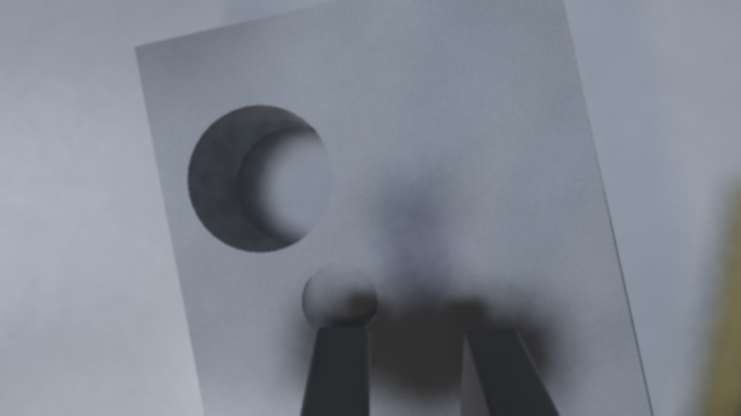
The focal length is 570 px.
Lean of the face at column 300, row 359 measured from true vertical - 90°
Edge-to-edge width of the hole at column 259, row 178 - 0.04 m
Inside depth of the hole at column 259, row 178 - 0.04 m
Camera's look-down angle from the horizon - 86°
